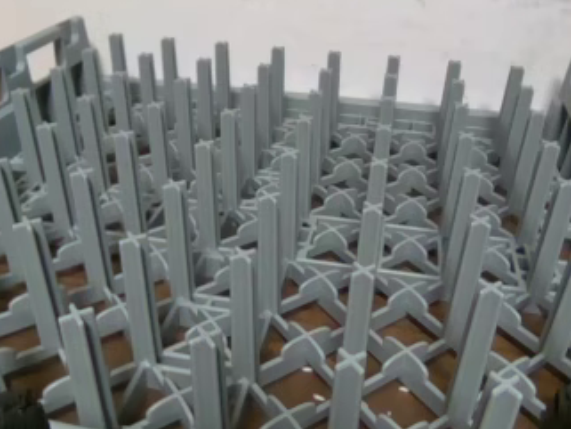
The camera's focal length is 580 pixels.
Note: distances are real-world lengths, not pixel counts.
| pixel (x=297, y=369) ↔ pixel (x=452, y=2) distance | 39.0cm |
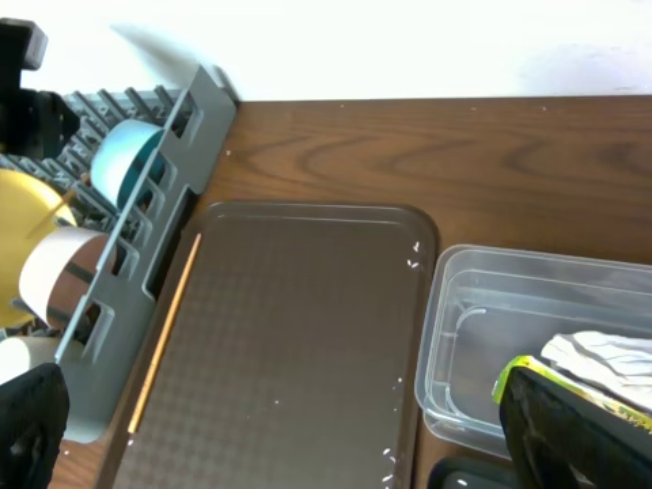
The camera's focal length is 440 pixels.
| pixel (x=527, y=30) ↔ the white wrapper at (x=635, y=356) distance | 31.8cm |
